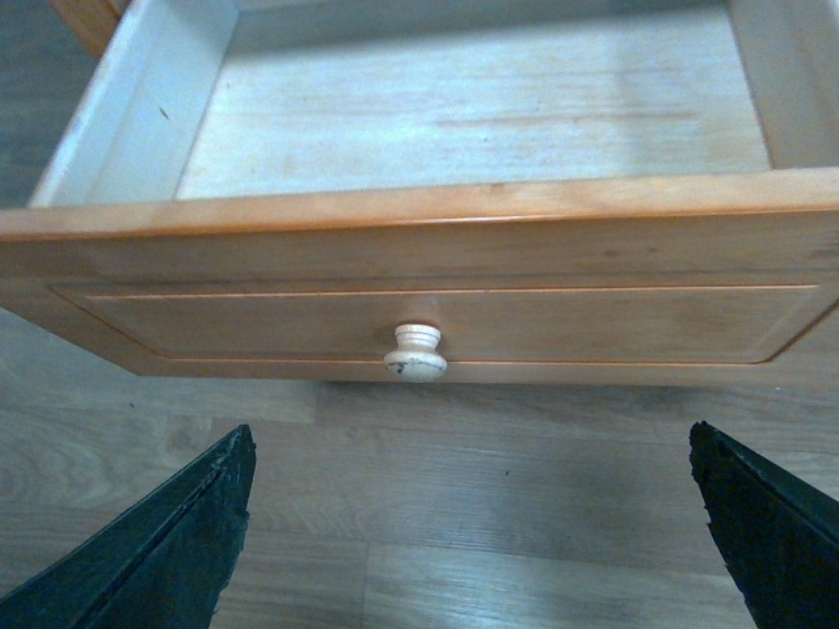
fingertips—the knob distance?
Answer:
10.2 centimetres
